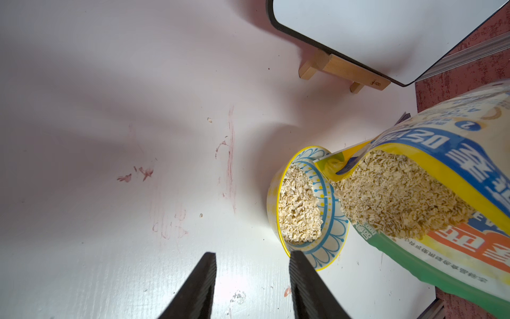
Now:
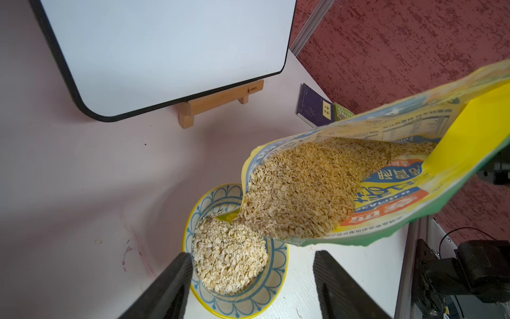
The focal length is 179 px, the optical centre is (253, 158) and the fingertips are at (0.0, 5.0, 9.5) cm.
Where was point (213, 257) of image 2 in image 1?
[291, 199]
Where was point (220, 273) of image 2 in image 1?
[286, 216]
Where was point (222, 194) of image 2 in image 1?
[317, 155]
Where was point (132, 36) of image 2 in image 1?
out of view
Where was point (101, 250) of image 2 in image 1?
[208, 130]
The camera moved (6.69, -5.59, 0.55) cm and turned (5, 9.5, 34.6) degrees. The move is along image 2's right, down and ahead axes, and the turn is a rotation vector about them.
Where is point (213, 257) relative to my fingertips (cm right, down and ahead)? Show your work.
Match in image 1: (291, 199)
Lens distortion: small
With the camera's turn undone = (291, 199) rotated by (-5, -9.5, -34.6) degrees = (284, 193)
Disparity in x = 284 - 213 = 71 px
Pixels from centre = 284 - 253 = 31 px
Depth = (focal length × move right - pixels from centre × move ahead) / disparity = (179 × 6.69 - 31 × 0.55) / 71 = (1197.51 - 17.05) / 71 = 1180.46 / 71 = 16.6 cm
Right of the camera ≈ -3.7 cm
Down from the camera ≈ 8.6 cm
Offset = (right, down, depth) - fingertips = (-3.7, 8.6, 16.6) - (0.0, 5.0, 9.5) = (-3.7, 3.6, 7.1) cm
If I closed now, would that point be between the fingertips? no
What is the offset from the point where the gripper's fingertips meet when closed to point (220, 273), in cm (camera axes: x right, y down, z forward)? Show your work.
Match in image 1: (286, 216)
Lens distortion: small
With the camera's turn undone = (286, 216) rotated by (-5, -9.5, -34.6) degrees = (290, 210)
Disparity in x = 290 - 220 = 70 px
Pixels from centre = 290 - 253 = 37 px
Depth = (focal length × move right - pixels from centre × move ahead) / disparity = (179 × 6.69 - 37 × 0.55) / 70 = (1197.51 - 20.35) / 70 = 1177.16 / 70 = 16.8 cm
Right of the camera ≈ -3.1 cm
Down from the camera ≈ 10.1 cm
Offset = (right, down, depth) - fingertips = (-3.1, 10.1, 16.8) - (0.0, 5.0, 9.5) = (-3.1, 5.1, 7.3) cm
If I closed now, would that point be between the fingertips? no
